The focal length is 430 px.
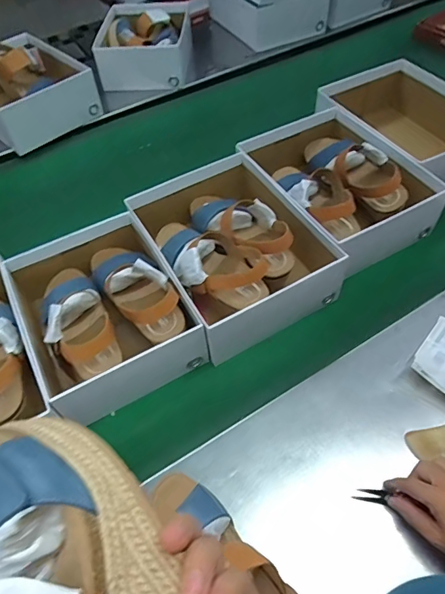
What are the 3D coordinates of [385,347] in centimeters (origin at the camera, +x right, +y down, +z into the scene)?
(24.0, 7.4, 63.0)

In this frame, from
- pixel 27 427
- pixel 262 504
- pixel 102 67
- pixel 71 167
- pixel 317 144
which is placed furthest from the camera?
pixel 102 67

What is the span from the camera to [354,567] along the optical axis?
0.490m

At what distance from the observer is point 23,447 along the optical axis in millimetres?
241

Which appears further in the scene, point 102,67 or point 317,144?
point 102,67

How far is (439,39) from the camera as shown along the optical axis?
1.235 m

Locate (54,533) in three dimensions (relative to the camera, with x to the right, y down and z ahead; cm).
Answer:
(-9.2, 12.9, 23.5)

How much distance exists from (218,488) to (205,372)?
0.564 feet

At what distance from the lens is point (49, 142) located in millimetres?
1016

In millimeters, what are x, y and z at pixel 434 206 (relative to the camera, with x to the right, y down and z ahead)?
(352, -149, 709)

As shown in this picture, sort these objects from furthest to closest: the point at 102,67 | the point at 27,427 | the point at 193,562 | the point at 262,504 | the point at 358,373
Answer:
the point at 102,67 → the point at 358,373 → the point at 262,504 → the point at 27,427 → the point at 193,562

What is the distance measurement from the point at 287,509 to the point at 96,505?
36.6 cm

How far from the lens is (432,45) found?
1297 millimetres

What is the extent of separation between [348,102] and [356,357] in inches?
29.98

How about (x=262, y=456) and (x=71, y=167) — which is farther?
(x=71, y=167)

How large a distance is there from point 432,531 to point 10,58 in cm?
124.3

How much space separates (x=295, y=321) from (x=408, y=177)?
1.121ft

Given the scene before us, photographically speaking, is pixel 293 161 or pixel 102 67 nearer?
pixel 293 161

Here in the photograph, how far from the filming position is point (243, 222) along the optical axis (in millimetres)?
752

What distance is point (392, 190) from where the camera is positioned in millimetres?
730

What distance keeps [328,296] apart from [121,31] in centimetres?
100.4

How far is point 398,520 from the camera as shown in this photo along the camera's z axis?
1.645 ft

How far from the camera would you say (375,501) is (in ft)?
1.678
